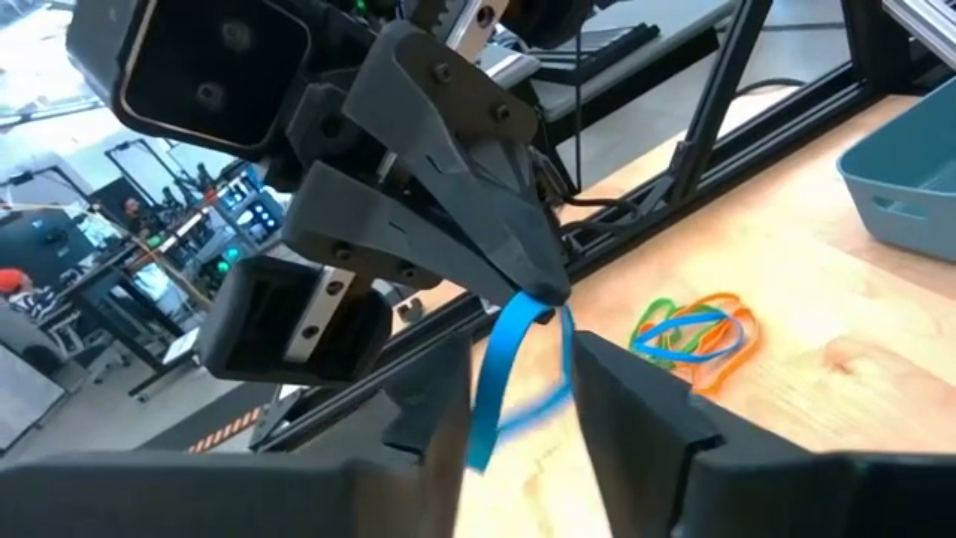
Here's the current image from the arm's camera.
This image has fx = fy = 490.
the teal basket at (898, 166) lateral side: right
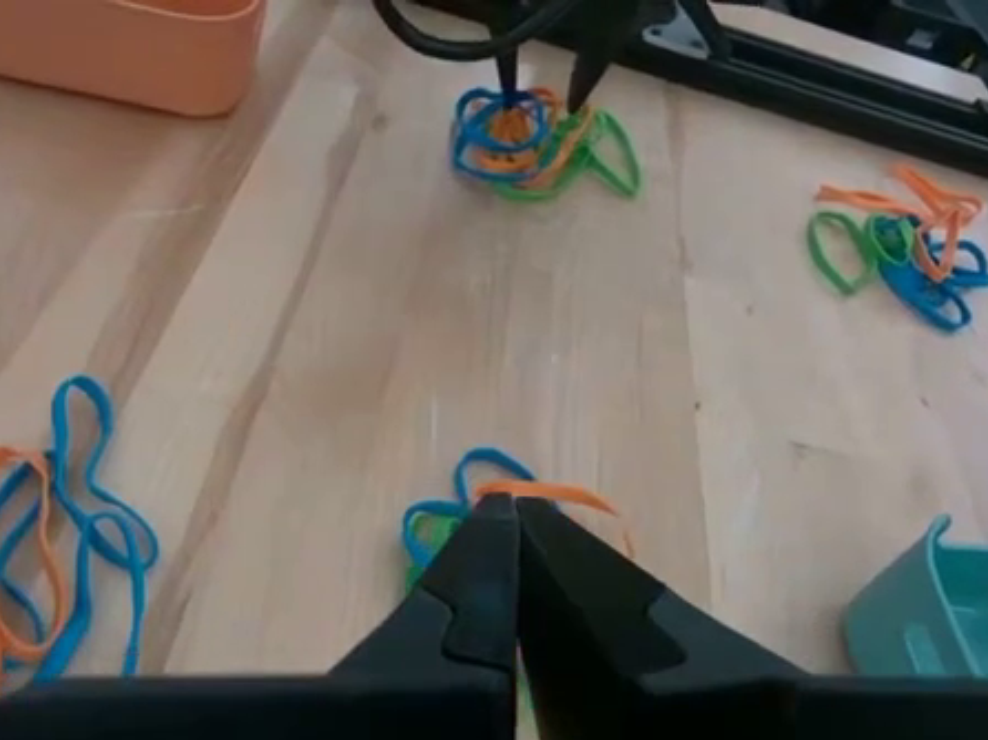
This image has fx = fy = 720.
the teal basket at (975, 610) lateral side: right
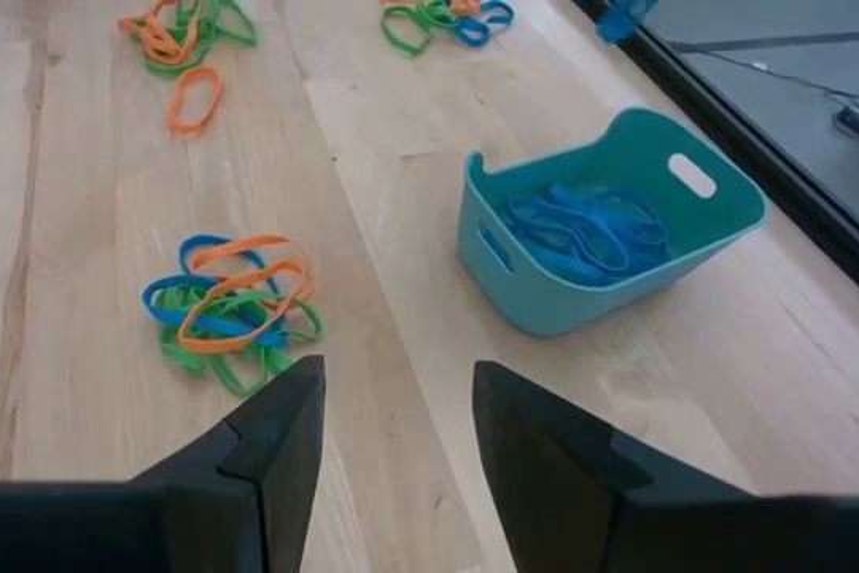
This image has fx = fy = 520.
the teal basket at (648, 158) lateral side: right
